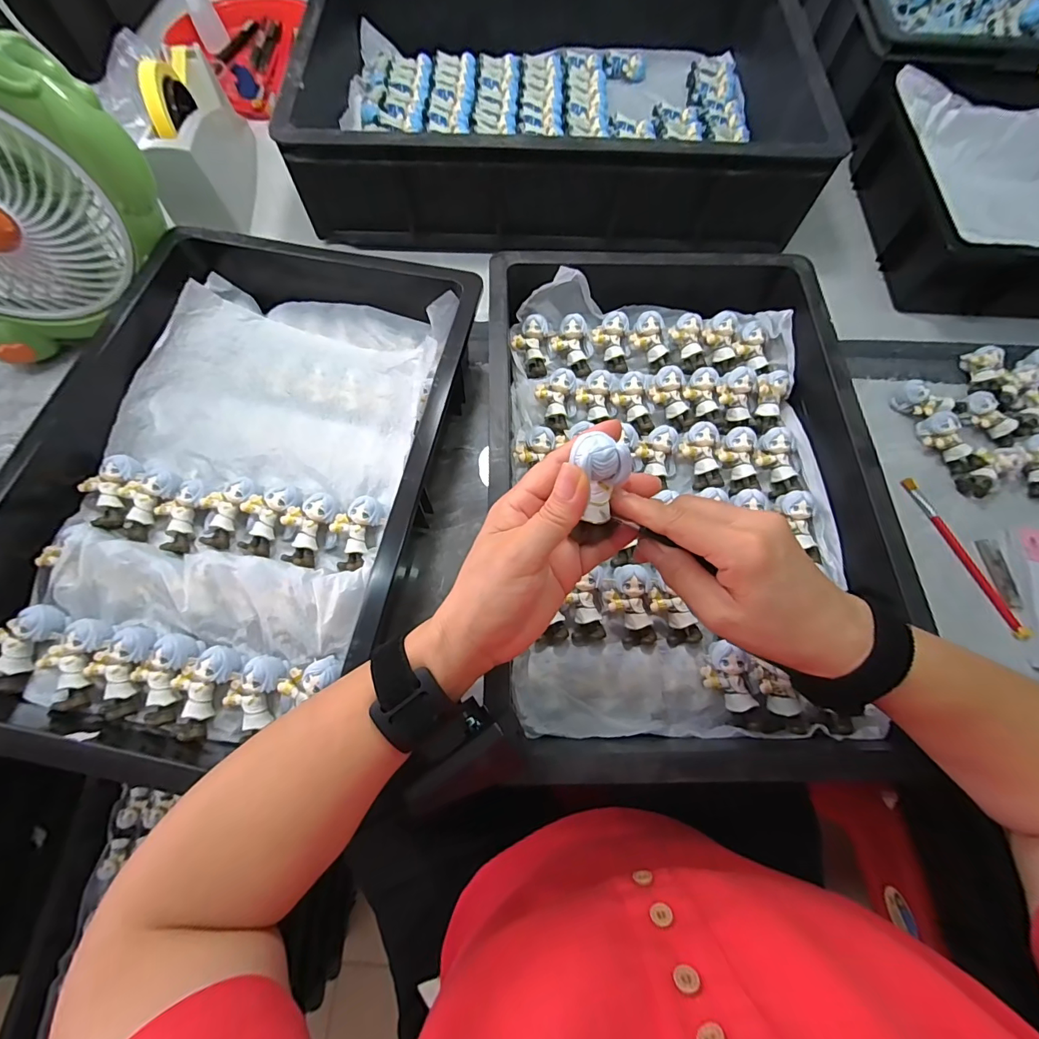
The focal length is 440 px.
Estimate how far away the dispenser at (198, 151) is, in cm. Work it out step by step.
Endpoints: (194, 47), (201, 227)
Physical span ~ 21.4 cm
Span in the image = sqrt((201 - 194)**2 + (227 - 47)**2) = 180 px
Distance = focal length * physical span / span in the image = 440 * 21.4 / 180 = 52.3 cm
